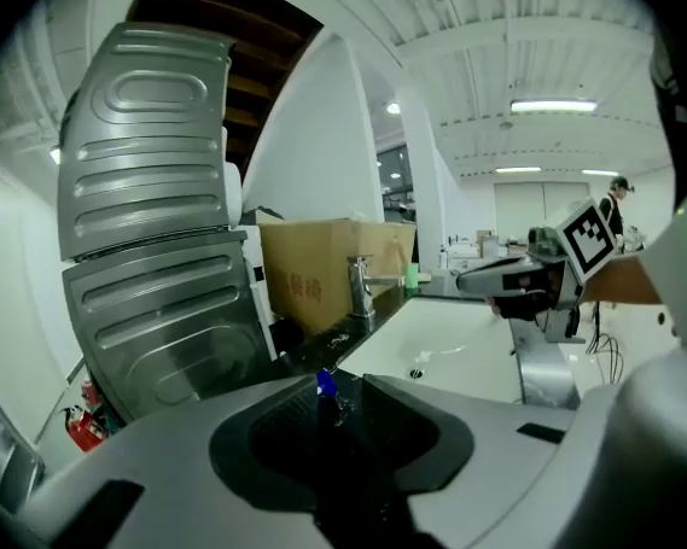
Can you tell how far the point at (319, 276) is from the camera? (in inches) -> 23.7
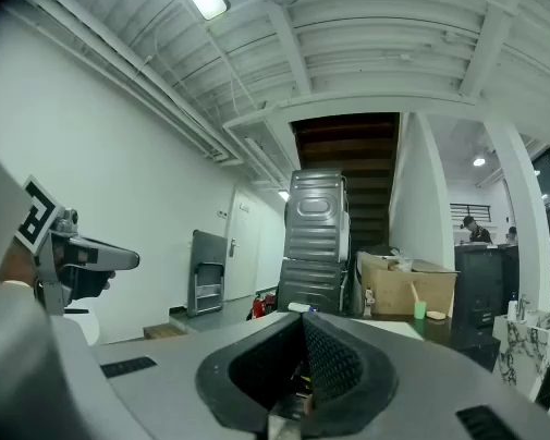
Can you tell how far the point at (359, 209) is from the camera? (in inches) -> 94.3
